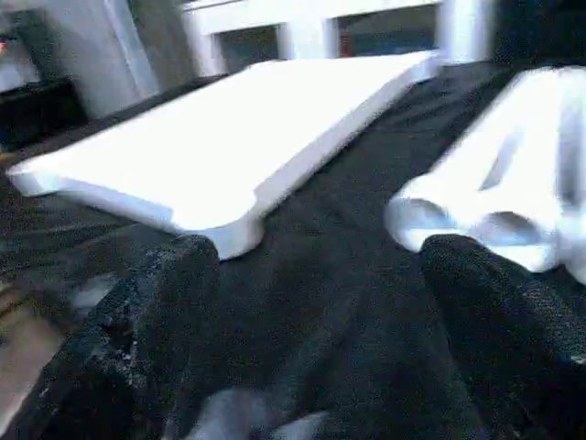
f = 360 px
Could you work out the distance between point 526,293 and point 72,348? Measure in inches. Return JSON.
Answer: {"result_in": 3.2}
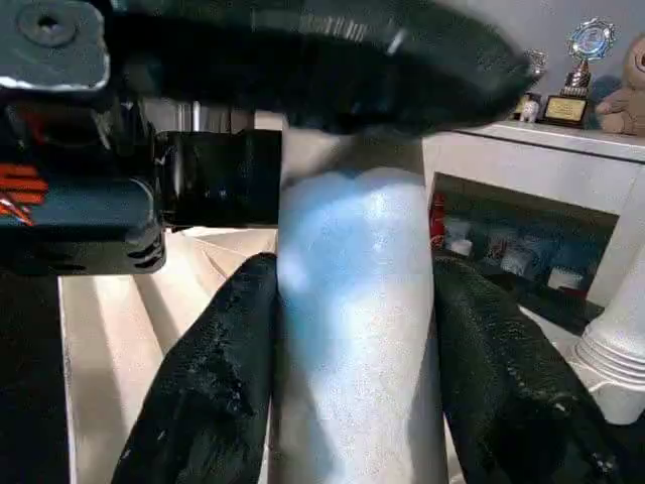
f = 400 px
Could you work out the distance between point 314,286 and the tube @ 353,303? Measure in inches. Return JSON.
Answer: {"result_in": 0.4}
